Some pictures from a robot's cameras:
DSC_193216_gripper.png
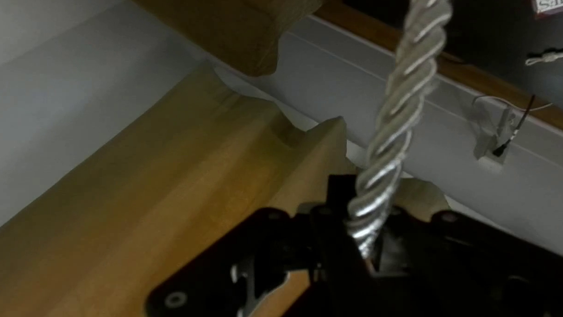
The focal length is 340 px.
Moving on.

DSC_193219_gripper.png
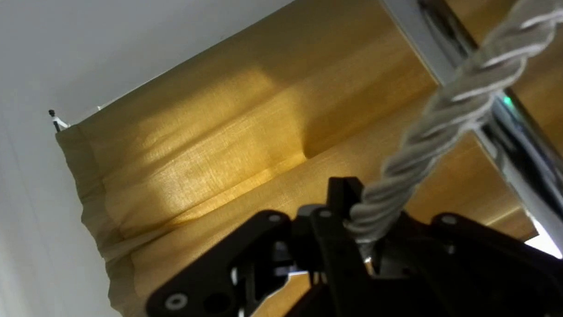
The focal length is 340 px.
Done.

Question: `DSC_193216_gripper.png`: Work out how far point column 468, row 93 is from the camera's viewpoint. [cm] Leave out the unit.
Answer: 140.3

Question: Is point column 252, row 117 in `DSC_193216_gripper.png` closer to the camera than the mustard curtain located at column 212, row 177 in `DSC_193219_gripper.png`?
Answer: No.

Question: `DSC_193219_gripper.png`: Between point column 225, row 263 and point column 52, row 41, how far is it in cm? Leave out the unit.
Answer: 155.2

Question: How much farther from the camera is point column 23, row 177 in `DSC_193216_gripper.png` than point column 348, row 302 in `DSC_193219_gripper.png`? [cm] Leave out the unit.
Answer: 104.4

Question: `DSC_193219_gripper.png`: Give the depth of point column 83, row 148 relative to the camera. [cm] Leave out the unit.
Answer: 99.5

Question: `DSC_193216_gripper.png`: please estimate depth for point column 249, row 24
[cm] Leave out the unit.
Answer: 95.2

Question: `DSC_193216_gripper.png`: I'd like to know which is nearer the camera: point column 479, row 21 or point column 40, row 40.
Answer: point column 479, row 21

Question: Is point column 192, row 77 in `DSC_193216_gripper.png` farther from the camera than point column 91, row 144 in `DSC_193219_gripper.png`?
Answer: Yes.

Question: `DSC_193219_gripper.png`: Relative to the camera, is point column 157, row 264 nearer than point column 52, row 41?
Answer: Yes.

